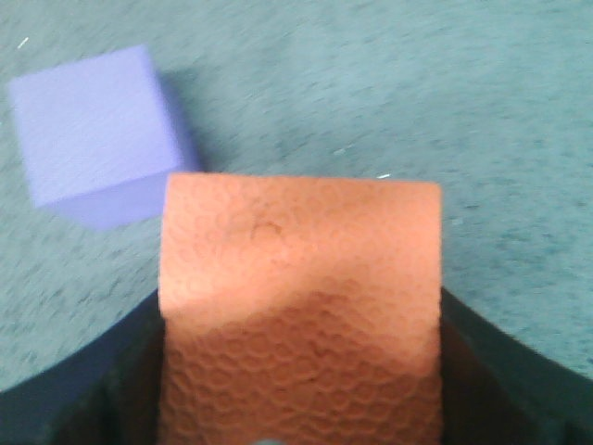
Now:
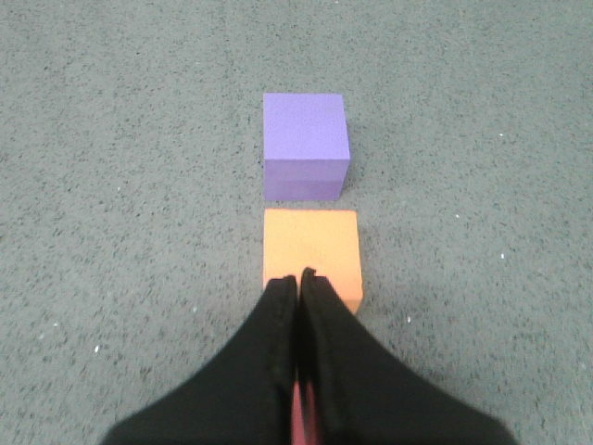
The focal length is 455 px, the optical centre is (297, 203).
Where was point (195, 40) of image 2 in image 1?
out of view
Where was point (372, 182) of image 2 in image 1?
[252, 155]
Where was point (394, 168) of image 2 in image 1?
[279, 124]
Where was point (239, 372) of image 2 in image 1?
on the gripper
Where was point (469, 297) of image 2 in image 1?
hidden
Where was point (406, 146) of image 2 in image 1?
[291, 82]
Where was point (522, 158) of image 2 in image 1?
[462, 52]
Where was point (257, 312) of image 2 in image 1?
on the gripper
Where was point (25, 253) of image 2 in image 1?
out of view
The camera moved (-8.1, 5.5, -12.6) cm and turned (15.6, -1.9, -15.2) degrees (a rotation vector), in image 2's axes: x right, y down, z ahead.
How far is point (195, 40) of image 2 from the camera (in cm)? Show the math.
Match in image 1: out of view, so can't triangulate
Depth ≈ 44.4 cm
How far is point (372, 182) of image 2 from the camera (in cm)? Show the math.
Match in image 1: (252, 155)
Lens distortion: small
Corrected for the turn = (252, 155) rotated by (-15.6, 1.9, 15.2) degrees = (265, 270)
Disparity in x = 265 - 372 = -107 px
Pixels from centre = 265 - 297 = -32 px
Depth = (focal length × move right - pixels from centre × move ahead) / disparity = (455 × (-8.1) - (-32) × (-12.6)) / (-107) = (-3685.5 - 403.2) / (-107) = -4088.7 / (-107) = 38.2 cm
